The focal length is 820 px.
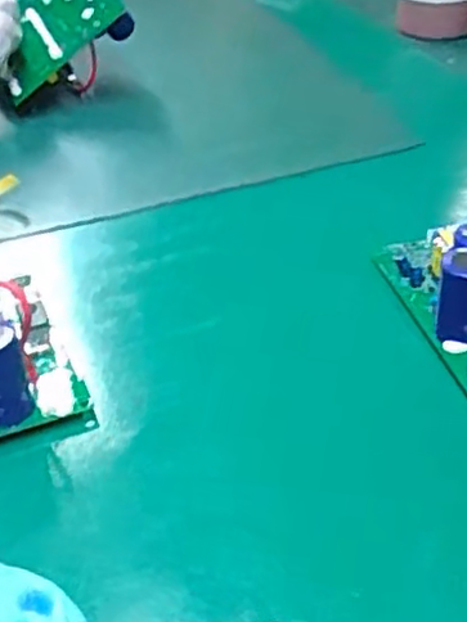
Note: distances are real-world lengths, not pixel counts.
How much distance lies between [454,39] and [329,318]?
53.0 cm

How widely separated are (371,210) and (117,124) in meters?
0.30

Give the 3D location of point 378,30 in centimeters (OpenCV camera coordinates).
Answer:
(16.5, -32.1, 92.9)

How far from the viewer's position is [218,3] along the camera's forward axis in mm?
1195

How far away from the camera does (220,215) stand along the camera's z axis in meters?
0.63

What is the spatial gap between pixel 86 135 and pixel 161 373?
1.070ft

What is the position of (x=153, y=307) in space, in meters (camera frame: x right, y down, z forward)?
(-0.054, -0.003, 0.557)

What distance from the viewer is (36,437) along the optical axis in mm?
455

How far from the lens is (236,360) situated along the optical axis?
546mm

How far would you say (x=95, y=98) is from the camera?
831mm

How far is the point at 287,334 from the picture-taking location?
1.818 feet

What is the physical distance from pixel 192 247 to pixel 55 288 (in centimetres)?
10.5

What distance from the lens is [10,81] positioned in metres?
0.79

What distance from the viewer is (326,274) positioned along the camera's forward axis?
57.8 cm

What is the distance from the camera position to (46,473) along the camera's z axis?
0.47 metres

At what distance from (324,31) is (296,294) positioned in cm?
55.0

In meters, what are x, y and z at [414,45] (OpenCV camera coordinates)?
(0.204, -0.299, 0.916)

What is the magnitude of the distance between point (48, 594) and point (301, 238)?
1.204 feet
